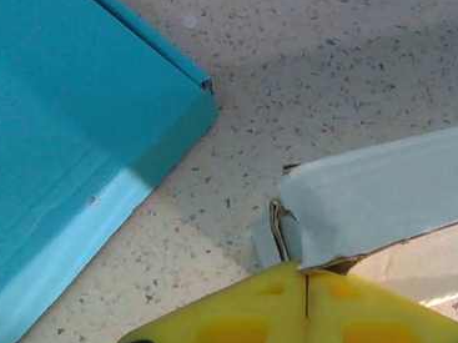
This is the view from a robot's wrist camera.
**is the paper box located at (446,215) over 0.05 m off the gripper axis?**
no

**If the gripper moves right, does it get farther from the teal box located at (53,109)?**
yes

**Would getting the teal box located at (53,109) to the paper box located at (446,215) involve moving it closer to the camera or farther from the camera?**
closer

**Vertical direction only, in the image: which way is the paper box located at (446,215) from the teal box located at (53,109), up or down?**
down

